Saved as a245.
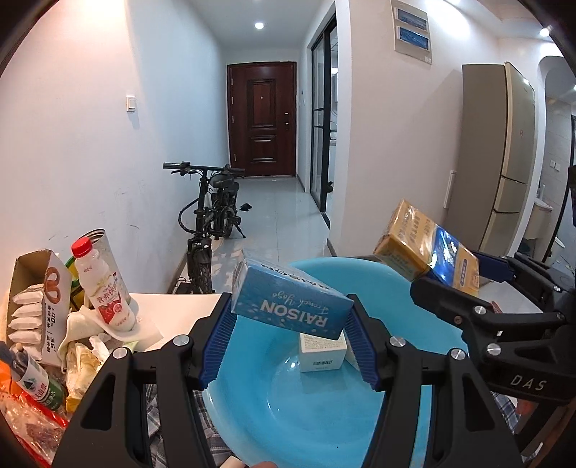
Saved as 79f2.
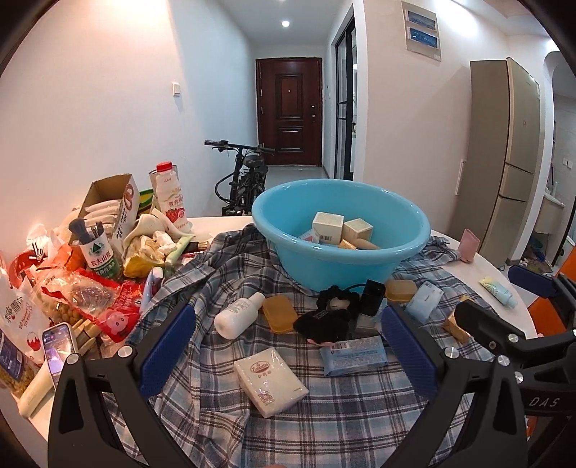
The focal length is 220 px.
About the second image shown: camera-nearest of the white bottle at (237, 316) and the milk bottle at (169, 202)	white bottle
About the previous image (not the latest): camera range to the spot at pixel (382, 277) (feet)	1
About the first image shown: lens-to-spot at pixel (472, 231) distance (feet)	4
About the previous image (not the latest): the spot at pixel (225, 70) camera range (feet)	9
